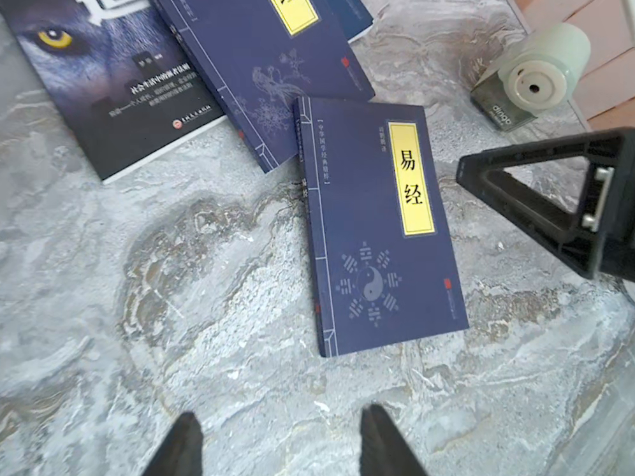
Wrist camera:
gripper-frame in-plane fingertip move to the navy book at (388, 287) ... Right by 8.2 cm; down by 12.8 cm.
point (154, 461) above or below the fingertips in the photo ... Below.
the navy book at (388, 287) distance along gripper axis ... 19.8 cm.
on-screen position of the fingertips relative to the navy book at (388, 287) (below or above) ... Below.
